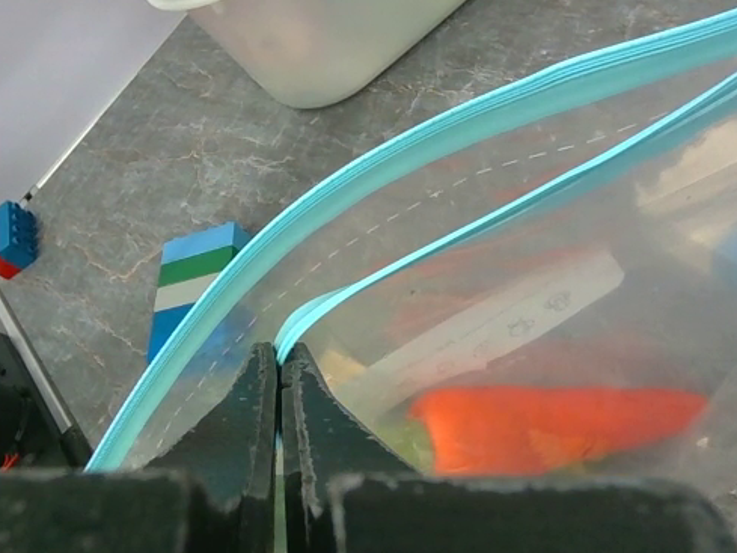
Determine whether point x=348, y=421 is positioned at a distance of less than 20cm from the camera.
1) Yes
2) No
1)
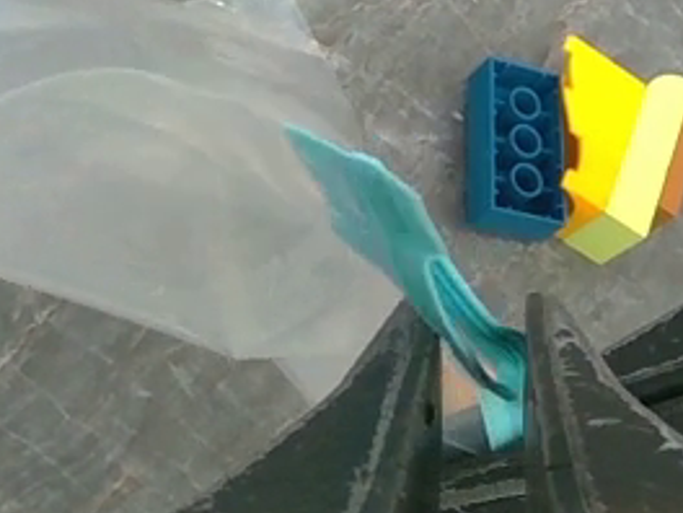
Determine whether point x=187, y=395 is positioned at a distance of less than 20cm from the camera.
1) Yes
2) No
2)
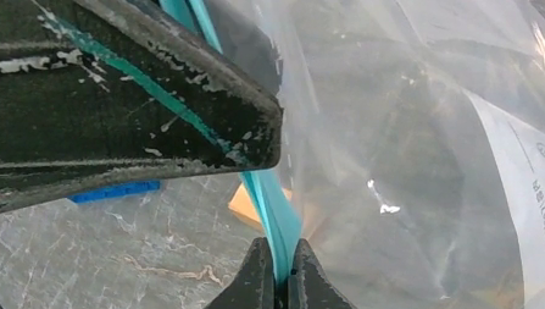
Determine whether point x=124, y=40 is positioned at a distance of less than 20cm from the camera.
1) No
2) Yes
2)
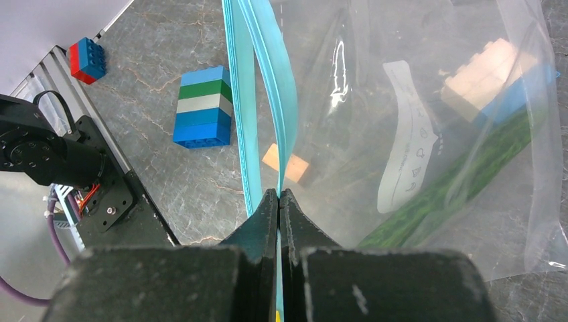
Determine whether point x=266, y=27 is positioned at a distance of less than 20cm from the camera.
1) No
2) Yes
2)
